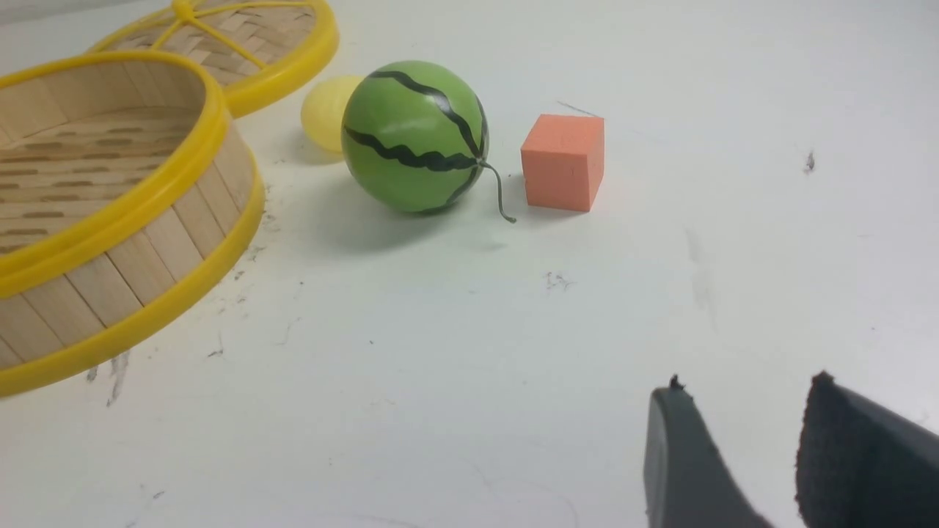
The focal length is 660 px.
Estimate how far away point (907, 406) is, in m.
0.239
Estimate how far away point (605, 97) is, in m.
0.427
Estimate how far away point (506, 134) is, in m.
0.414
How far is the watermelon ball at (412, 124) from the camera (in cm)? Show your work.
Actual size: about 7.6 cm
Opposite edges: (403, 61), (426, 212)
Apparent size = sqrt((426 - 403)^2 + (212 - 61)^2) = 153 px
Depth = focal length * actual size / apparent size = 660 * 7.6 / 153 = 32.8 cm
